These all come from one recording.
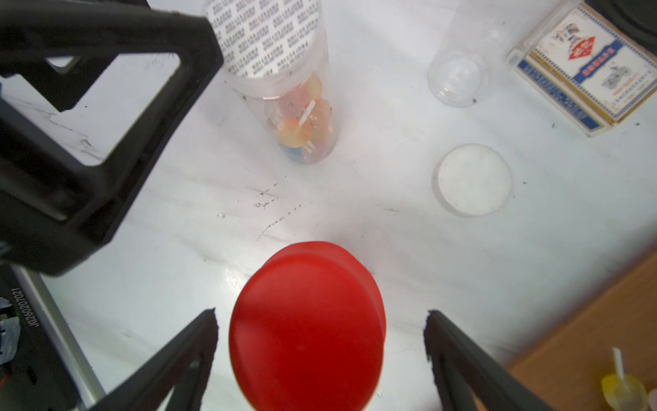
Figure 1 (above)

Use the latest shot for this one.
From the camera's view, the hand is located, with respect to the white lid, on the left.
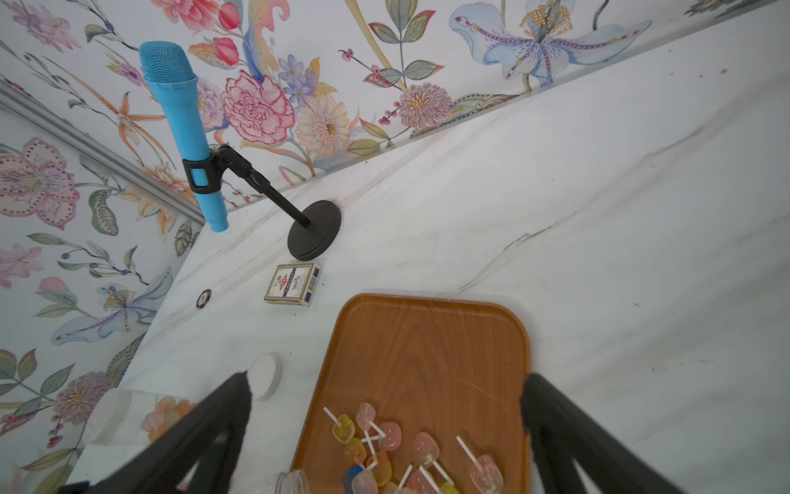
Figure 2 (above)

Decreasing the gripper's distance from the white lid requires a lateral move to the left.
